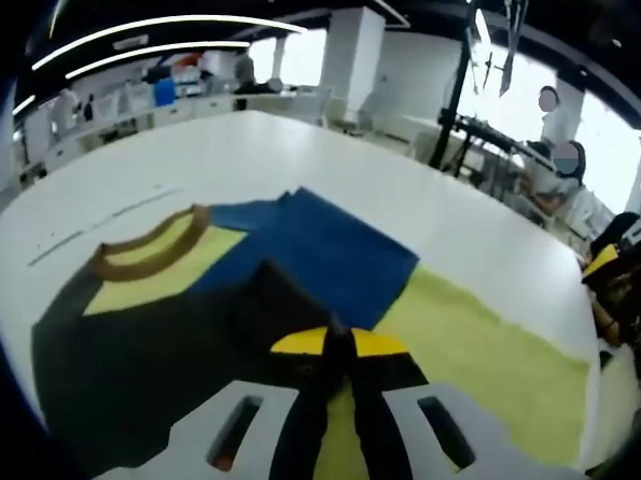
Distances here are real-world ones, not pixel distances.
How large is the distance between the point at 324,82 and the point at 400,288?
181.85 inches

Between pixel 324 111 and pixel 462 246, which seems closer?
pixel 462 246

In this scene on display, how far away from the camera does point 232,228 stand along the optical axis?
7.82 inches

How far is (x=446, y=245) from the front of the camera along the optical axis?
222 millimetres

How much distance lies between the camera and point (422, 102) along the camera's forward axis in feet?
11.42

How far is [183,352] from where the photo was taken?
4.16 inches

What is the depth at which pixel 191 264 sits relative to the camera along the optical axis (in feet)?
0.52

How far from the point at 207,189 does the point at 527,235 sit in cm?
50.2

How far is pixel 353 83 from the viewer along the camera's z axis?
3307mm

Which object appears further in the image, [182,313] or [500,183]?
[500,183]

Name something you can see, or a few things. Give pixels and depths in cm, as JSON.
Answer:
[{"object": "garment", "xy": [308, 260], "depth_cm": 17.7}]

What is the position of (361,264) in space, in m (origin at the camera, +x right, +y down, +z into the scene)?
(0.032, 0.019, 0.178)

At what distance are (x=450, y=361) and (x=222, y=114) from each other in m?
0.96

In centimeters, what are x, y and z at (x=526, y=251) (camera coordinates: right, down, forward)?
(29.9, 1.9, 23.4)

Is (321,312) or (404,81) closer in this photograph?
(321,312)

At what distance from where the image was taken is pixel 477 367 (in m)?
0.11

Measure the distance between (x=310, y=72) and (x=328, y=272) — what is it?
5360 mm

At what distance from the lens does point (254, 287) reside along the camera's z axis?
14.5 cm
